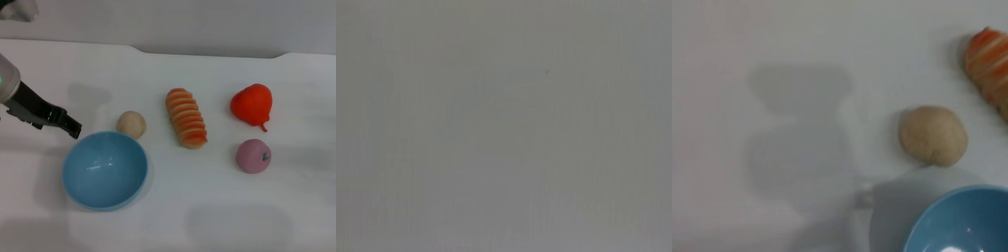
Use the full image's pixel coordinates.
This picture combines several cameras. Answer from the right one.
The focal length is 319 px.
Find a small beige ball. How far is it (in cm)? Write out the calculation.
Position in the image: (933, 136)
Edges: (929, 164), (935, 106)
Size in the image = sqrt((935 - 929)^2 + (164 - 106)^2) = 58 px
Real size ≈ 5.7 cm
Depth = focal length * real size / size in the image = 319 * 5.7 / 58 = 31.3 cm
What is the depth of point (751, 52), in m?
0.341
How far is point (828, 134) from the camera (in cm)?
32.7
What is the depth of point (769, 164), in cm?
31.2
